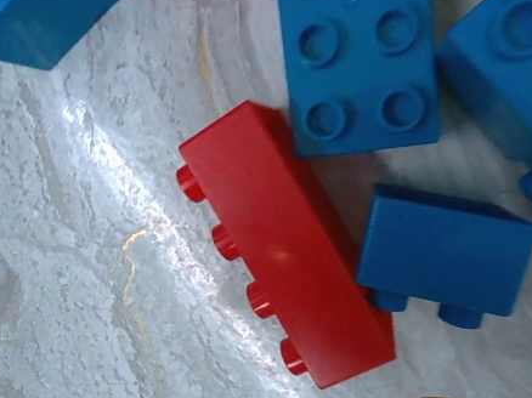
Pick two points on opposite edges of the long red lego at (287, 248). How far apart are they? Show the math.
Actual size ≈ 6.2 cm
Edge pixels: (215, 123), (359, 373)
Size in pixels = √((359 − 215)² + (373 − 123)²) = 289 px
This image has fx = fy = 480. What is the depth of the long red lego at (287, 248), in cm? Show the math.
Depth = focal length × actual size ÷ size in pixels = 480 × 6.2 ÷ 289 = 10.3 cm
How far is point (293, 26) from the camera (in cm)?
10.3
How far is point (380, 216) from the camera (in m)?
0.10
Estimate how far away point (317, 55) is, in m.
0.10
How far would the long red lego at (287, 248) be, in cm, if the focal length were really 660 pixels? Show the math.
Depth = focal length × actual size ÷ size in pixels = 660 × 6.2 ÷ 289 = 14.2 cm
